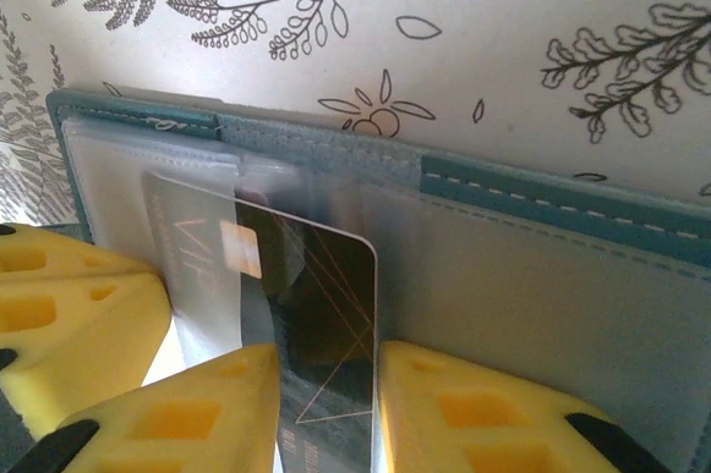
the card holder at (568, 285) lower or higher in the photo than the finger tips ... Higher
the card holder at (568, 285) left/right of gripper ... Right
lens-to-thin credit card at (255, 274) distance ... 9 centimetres
